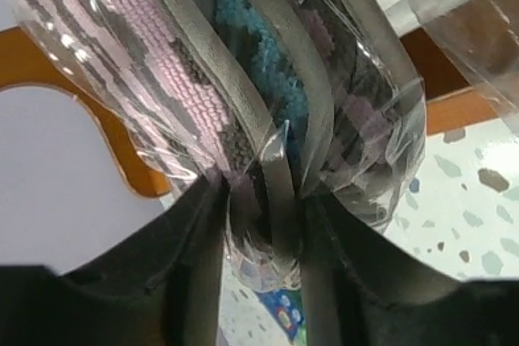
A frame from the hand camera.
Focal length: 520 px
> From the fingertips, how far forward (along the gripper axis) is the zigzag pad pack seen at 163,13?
about 0.7 cm
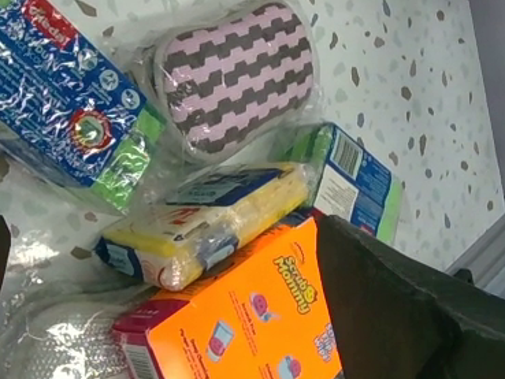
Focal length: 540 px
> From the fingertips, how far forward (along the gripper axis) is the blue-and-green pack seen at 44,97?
about 11.3 cm
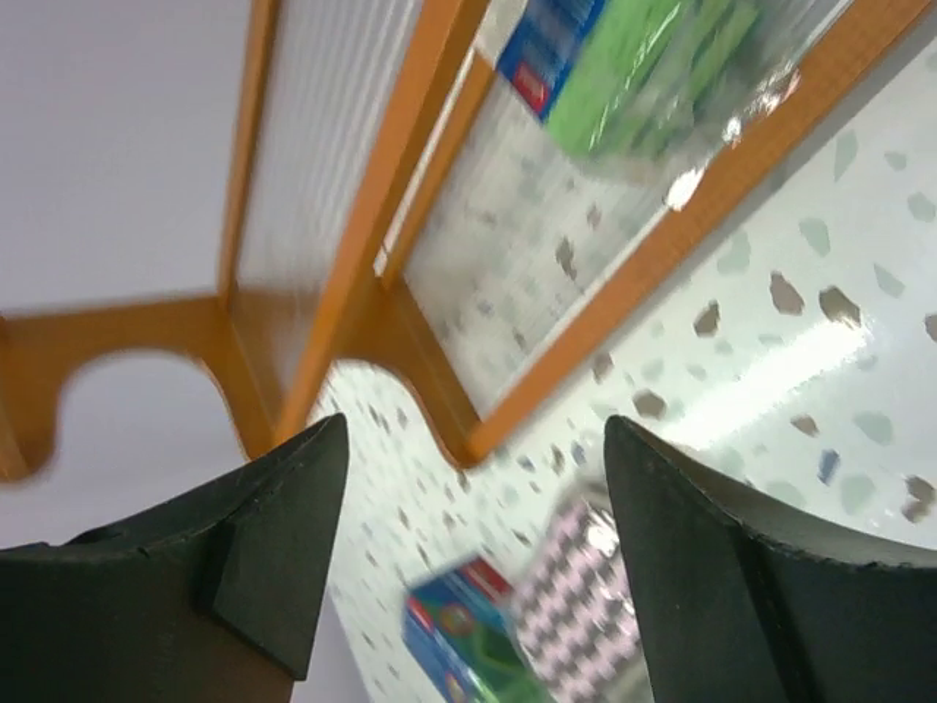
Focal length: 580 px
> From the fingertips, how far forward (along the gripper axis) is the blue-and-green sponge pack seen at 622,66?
about 13.2 cm
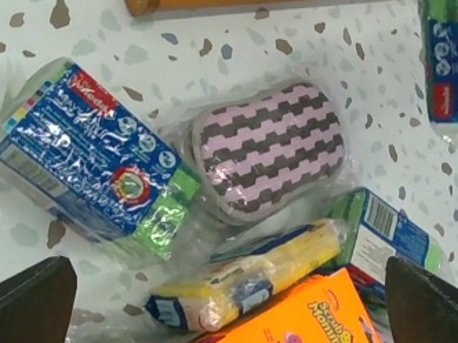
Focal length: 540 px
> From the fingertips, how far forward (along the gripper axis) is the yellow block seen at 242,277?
about 10.6 cm
